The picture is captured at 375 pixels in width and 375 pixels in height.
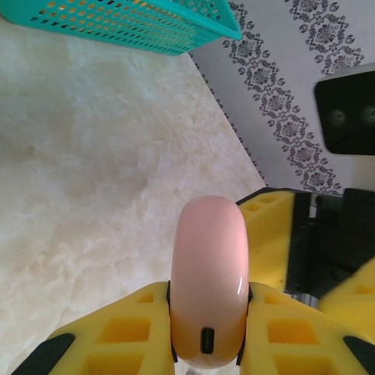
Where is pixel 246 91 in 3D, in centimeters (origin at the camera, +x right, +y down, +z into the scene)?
(11.9, -19.3, 61.5)

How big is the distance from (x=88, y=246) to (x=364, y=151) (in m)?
0.21

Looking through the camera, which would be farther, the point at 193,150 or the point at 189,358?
the point at 193,150

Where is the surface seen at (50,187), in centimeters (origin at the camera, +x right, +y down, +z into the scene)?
(-10.9, 0.0, 25.2)

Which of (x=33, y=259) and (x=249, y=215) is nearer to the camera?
(x=249, y=215)

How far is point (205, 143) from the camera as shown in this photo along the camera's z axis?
47.2 cm

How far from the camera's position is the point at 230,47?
596mm

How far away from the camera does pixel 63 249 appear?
0.24m

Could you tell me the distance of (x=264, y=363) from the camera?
6.1 centimetres

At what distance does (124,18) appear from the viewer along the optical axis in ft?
1.06

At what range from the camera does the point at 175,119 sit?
1.420ft

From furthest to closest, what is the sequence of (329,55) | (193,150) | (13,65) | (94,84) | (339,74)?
(329,55)
(193,150)
(94,84)
(13,65)
(339,74)

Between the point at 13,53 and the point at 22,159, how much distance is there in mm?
103

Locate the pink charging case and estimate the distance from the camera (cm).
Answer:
[209,265], 7.4 cm

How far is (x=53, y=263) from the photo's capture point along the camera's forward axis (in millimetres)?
230

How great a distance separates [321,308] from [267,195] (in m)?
0.09

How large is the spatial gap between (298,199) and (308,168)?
0.49 meters

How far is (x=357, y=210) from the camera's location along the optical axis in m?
0.16
